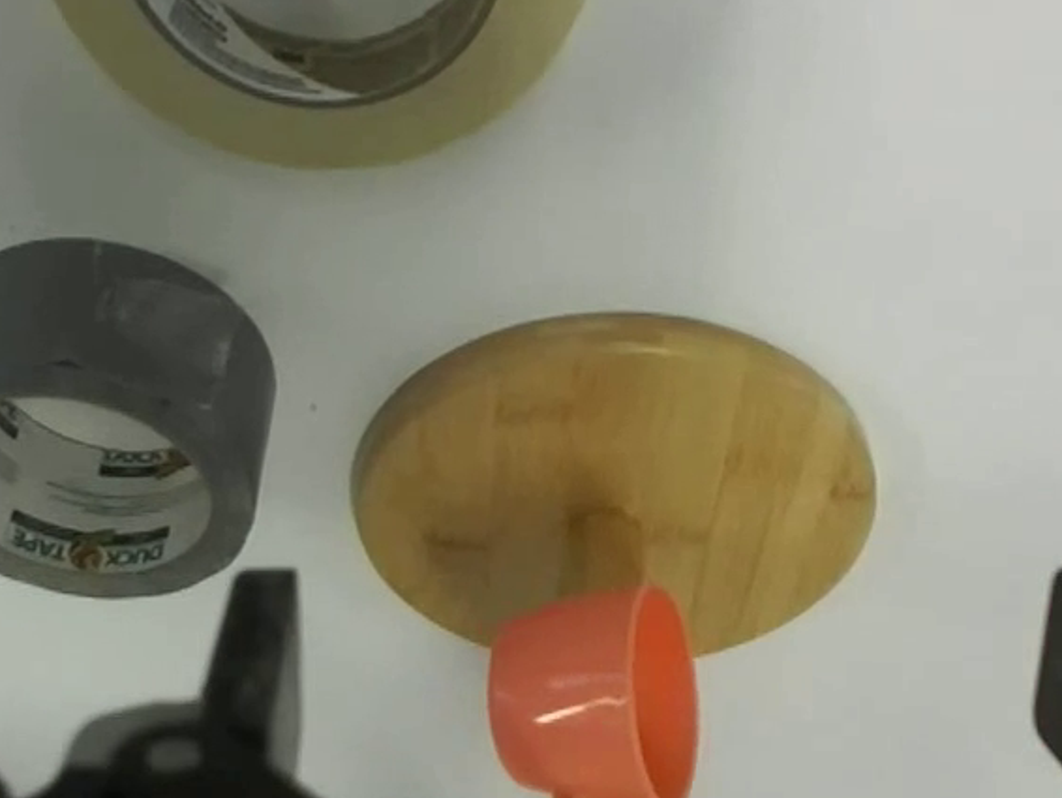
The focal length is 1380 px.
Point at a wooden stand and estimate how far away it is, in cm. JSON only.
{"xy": [612, 451], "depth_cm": 39.9}
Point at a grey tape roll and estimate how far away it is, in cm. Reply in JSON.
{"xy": [12, 470], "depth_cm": 41.8}
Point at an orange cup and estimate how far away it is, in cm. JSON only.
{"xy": [595, 705], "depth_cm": 32.5}
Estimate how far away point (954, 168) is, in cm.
34.5
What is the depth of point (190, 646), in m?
0.523
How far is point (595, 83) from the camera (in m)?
0.333
